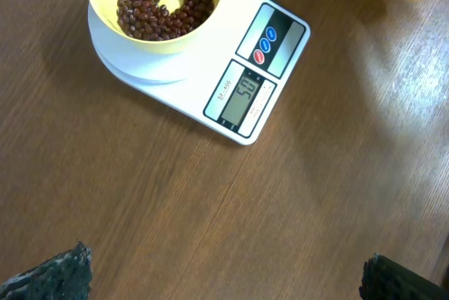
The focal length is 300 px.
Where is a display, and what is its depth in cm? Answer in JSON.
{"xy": [246, 90], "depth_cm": 30.9}
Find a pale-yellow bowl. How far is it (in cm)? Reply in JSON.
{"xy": [170, 45], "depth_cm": 26.3}
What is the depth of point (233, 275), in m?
0.307
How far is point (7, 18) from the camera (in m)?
0.334
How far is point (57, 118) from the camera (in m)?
0.322
